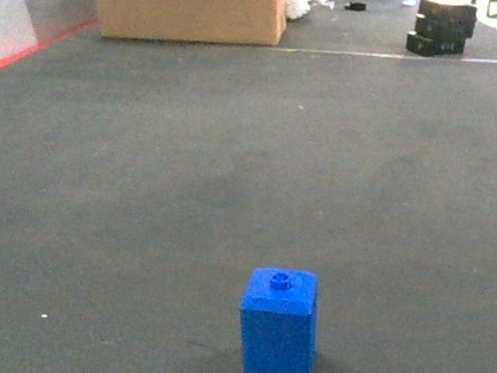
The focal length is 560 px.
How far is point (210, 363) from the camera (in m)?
0.410
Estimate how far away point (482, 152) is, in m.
0.838
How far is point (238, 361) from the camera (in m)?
0.414
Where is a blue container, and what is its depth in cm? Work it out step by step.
Pixel: (278, 310)
Edges: (242, 328), (315, 331)
Apparent span = √((315 − 242)² + (331 − 328)²) = 73 px
Actual span ≈ 4.7 cm
Distance = focal length × actual span ÷ apparent span = 560 × 4.7 ÷ 73 = 36.1 cm
